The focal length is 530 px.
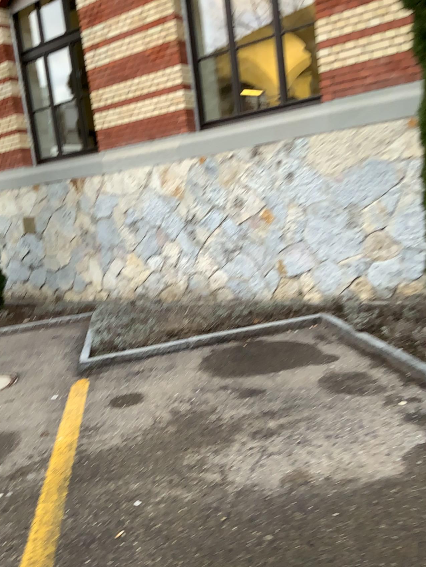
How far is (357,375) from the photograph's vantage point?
143 inches

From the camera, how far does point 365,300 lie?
474 cm

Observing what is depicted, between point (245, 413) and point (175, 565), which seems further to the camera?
point (245, 413)

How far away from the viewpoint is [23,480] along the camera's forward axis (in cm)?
291

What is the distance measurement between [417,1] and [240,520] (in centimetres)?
306

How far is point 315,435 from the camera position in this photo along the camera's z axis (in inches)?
114

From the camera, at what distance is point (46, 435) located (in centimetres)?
347

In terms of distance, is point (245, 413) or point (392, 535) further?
point (245, 413)

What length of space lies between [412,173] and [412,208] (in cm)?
31

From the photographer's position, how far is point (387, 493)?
7.54ft

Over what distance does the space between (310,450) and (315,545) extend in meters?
0.72

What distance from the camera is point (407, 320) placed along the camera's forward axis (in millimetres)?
3913

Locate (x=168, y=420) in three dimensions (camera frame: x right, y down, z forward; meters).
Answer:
(-0.29, 0.88, 3.39)

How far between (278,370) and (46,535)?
2.09 metres

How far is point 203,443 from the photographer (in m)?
3.00

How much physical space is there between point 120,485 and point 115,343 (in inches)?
91.6

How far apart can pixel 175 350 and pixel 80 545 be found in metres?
2.59

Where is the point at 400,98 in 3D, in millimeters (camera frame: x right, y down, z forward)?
(1744, -1720, 4921)

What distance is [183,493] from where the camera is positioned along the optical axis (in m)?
2.54

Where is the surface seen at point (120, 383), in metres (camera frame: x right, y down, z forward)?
(-0.74, 0.80, 4.21)
